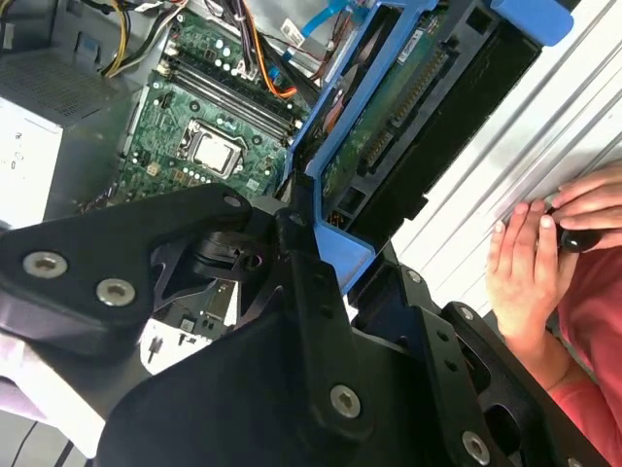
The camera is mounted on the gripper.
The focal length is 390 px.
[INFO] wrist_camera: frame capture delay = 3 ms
Question: How far is the disk at (390, 126) from me, looking through this camera? Round it. Reply in plain English.
Answer: Looks like 0.12 meters.

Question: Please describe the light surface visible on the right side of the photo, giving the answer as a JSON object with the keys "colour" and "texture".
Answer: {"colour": "white", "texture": "ridged"}

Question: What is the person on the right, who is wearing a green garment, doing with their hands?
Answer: The garment is pinkish red rather than green, and the person's hands are together around a small black object.

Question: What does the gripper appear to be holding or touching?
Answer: A blue plastic drive bracket

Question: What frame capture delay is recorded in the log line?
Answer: 3 ms

Question: What's the z-distance of the spot at (442, 261) from the camera? Round it. Reply in plain English.
Answer: 0.54 meters from the camera.

